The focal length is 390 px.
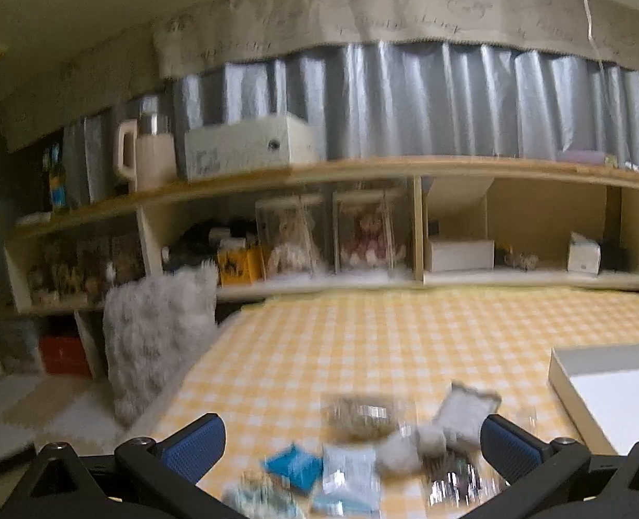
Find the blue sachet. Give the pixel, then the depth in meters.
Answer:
[291,464], 0.368 meters

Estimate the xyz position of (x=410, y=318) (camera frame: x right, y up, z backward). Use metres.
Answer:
(0.178, -0.114, -0.738)

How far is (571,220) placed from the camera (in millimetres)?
986

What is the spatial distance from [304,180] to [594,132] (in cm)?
96.5

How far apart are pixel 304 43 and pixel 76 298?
1.066m

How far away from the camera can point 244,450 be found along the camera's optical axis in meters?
0.418

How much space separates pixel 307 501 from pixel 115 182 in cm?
130.6

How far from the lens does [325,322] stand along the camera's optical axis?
2.466 ft

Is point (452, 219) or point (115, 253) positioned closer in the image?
point (452, 219)

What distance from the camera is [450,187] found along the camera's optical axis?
904 mm

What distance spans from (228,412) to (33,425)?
841 mm

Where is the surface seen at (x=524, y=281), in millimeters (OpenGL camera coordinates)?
(486, -39, -831)

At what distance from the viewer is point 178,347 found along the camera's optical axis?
82.0 centimetres

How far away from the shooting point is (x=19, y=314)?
110.9 cm

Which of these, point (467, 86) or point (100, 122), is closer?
point (467, 86)

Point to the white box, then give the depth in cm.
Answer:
[628, 358], 46.5 cm

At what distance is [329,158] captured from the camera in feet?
3.827

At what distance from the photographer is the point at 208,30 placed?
1089mm

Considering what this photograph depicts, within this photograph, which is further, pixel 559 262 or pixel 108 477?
pixel 559 262
